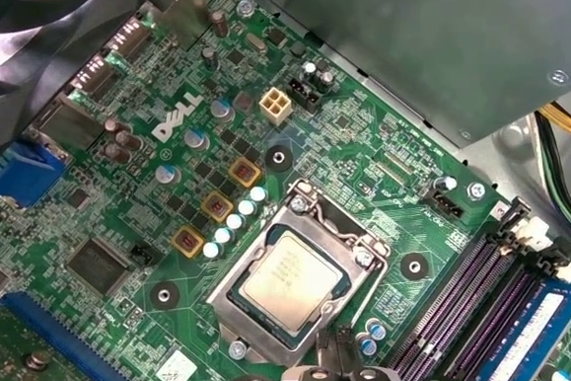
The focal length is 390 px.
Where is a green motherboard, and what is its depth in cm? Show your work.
Location: (350, 145)
Endpoints: (116, 369), (346, 73)
Span in the image = √((346 − 116)² + (369 − 73)²) = 375 px
Physical span ≈ 16.2 cm
Distance from the camera = focal length × physical span ÷ span in the image = 390 × 16.2 ÷ 375 = 16.8 cm
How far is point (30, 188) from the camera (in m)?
0.157
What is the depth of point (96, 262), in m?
0.163
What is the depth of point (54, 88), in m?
0.119
